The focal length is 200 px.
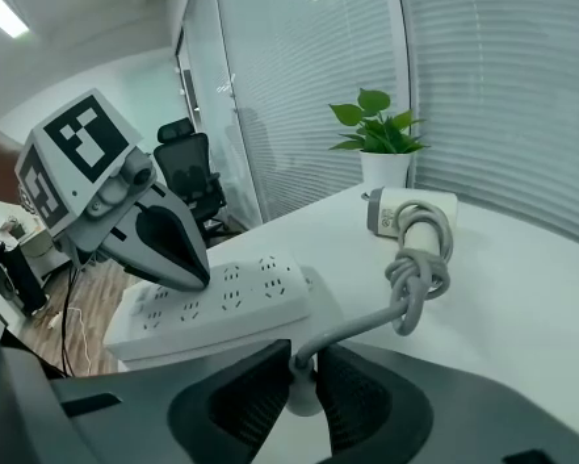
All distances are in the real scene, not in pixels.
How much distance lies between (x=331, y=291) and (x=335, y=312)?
0.030 m

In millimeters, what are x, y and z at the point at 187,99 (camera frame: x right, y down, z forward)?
(-1478, -1880, 2392)

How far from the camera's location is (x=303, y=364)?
0.280ft

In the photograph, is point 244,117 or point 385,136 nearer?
point 385,136

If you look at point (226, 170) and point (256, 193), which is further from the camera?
point (226, 170)

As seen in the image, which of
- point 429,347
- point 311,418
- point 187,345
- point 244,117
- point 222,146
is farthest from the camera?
point 222,146

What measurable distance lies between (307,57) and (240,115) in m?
0.717

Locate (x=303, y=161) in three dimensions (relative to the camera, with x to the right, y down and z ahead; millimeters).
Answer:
(62, -319, 860)

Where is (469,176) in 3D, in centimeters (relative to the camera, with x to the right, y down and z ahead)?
(39.8, -12.9, 33.4)

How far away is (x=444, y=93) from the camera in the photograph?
1.017ft

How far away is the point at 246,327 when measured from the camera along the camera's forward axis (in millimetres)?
171

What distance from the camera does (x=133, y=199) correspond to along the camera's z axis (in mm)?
160

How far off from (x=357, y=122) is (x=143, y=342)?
1.752ft

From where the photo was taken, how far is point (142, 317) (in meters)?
0.177

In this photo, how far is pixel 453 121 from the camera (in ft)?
1.054

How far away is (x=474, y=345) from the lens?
112 millimetres

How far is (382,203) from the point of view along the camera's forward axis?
261mm

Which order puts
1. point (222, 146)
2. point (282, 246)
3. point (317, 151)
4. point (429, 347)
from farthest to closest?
1. point (222, 146)
2. point (317, 151)
3. point (282, 246)
4. point (429, 347)

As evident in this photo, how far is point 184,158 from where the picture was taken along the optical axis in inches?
65.99

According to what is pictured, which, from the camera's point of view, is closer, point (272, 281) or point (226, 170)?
point (272, 281)

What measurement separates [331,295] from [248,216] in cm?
174.0

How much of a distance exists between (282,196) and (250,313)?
1.039 metres

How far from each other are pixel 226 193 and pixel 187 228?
2.133 meters
